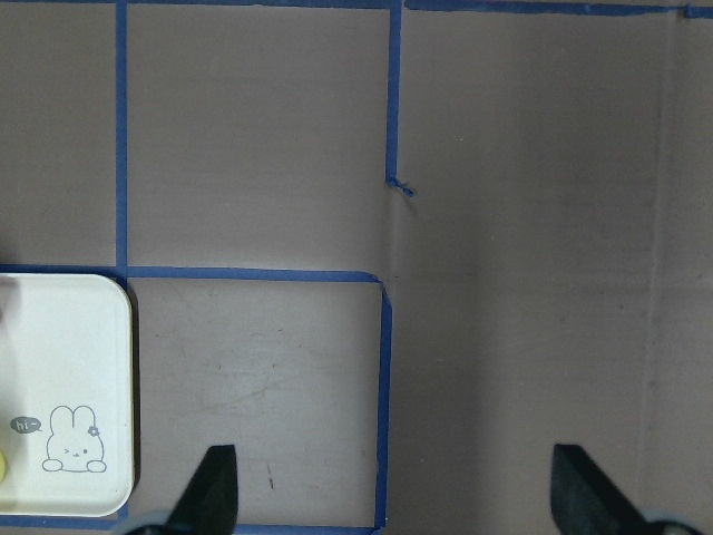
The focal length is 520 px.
Compute the lateral displacement of the line-drawn bunny near (x=75, y=446) from the center of the fingertips.
A. 27.7 centimetres left
B. 27.7 centimetres right
A.
How far must the jaws travel forward to reach the level of the line-drawn bunny near (x=75, y=446)?
A. 30.0 centimetres
B. 8.7 centimetres
C. 16.2 centimetres
D. 55.8 centimetres
A.
